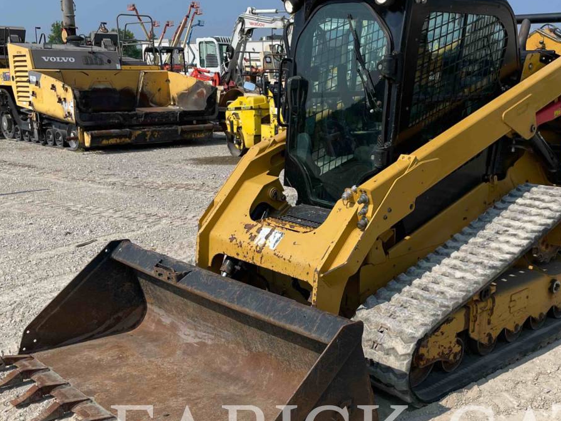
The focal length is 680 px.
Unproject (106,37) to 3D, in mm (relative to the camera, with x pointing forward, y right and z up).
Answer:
(17653, -4257, 4249)

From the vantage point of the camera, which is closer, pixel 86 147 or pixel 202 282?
pixel 202 282

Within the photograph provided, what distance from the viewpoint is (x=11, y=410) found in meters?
3.63

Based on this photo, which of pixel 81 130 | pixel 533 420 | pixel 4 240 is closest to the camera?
pixel 533 420

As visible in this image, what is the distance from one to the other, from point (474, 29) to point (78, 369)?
3.15m

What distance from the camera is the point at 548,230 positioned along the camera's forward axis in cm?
402

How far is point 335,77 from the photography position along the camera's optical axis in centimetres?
427

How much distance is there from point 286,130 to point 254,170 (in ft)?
1.14

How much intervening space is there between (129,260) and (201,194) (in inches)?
205

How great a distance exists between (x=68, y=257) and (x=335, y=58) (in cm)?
347

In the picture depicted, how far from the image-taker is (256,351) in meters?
3.69

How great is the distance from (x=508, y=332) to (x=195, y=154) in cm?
1068

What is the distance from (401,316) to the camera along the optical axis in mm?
3421

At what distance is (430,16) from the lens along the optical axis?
13.0 feet

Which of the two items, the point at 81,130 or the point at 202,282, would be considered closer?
the point at 202,282

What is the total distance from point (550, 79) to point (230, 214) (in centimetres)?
230

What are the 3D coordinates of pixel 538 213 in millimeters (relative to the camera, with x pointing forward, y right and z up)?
(4114, 1590, -16)

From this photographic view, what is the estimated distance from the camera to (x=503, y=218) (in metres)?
4.16

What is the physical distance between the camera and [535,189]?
14.5 ft

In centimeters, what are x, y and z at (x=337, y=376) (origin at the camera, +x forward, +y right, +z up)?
(294, 25, -73)

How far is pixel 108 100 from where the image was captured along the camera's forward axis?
14602 millimetres

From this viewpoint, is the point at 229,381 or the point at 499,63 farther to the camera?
the point at 499,63

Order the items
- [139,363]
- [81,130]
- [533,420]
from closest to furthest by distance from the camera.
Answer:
[533,420] < [139,363] < [81,130]
